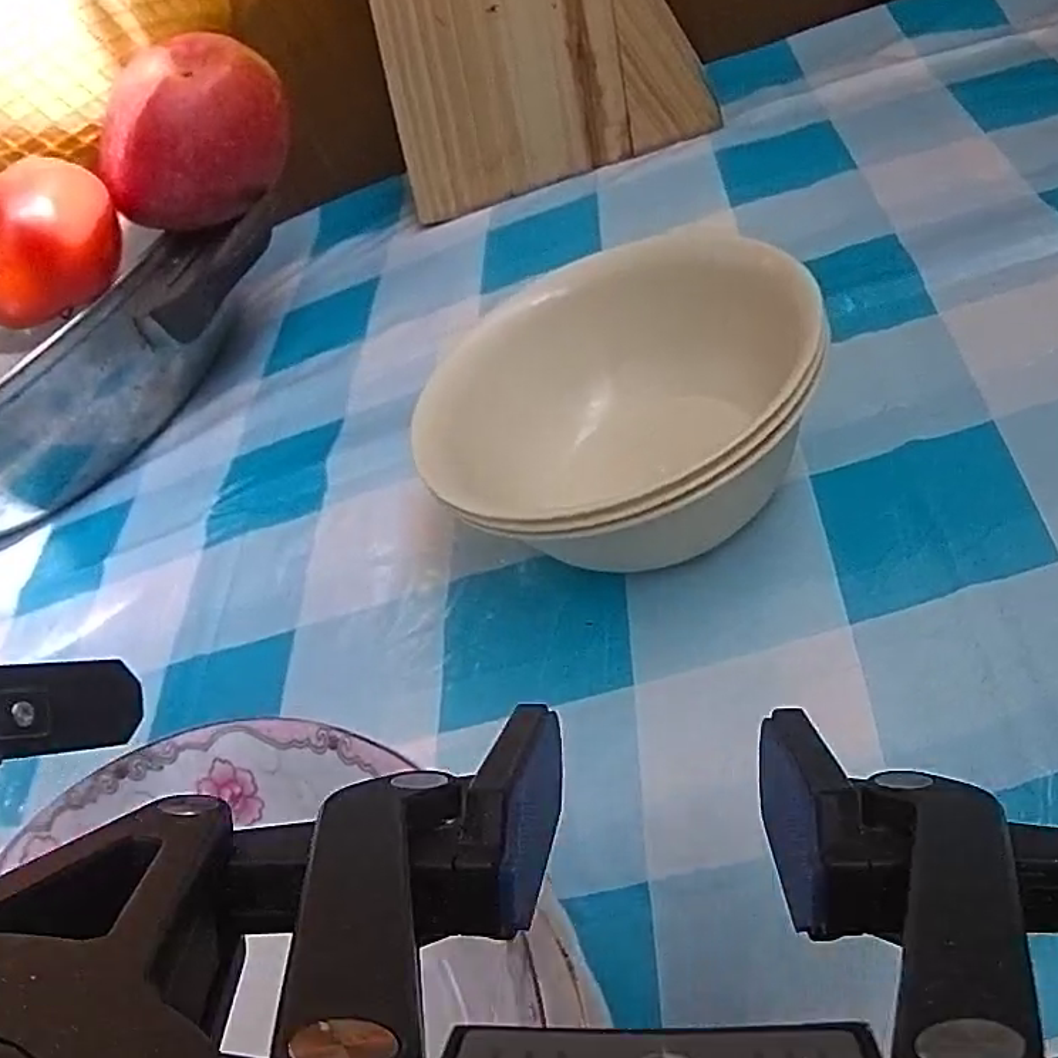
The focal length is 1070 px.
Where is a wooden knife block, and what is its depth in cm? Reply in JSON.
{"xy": [535, 56], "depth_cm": 46.7}
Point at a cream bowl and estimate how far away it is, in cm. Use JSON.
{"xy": [637, 370], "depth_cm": 33.5}
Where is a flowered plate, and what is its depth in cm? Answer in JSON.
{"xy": [266, 768], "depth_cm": 22.3}
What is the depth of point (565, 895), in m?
0.232
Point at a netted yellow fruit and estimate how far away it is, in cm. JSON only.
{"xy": [13, 30], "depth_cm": 36.7}
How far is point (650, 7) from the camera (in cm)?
45.6
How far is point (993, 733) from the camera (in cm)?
22.6
